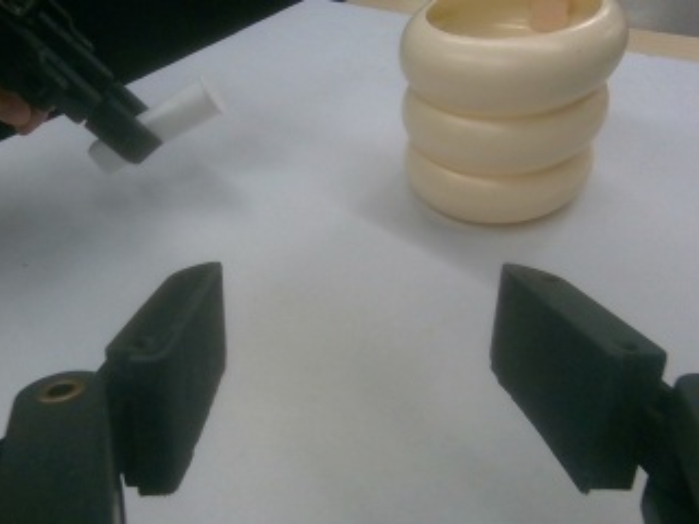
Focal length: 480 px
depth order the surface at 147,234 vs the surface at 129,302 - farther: the surface at 147,234
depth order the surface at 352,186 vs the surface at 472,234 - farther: the surface at 352,186
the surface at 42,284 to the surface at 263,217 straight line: 14 centimetres
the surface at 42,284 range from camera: 28 centimetres
